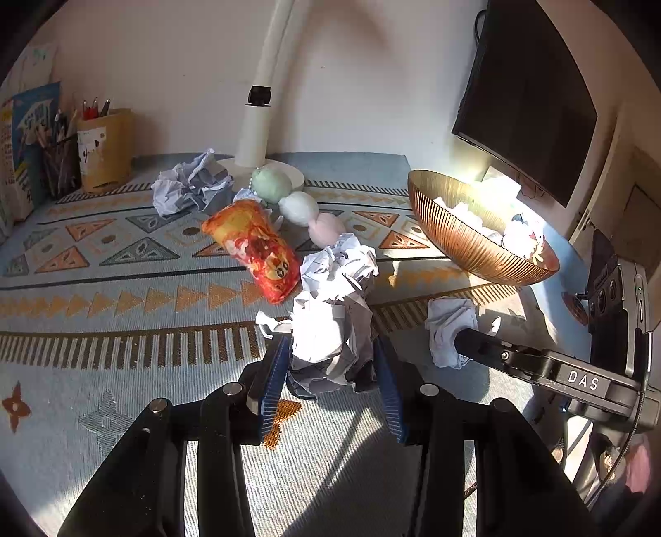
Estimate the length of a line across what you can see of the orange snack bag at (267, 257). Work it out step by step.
Physical size: about 8.0 cm
Edges: (223, 209), (295, 287)
Size in the image = sqrt((295 - 223)^2 + (287 - 209)^2) = 106 px
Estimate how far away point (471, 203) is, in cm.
40.8
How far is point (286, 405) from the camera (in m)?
0.13
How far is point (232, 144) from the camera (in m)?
0.38
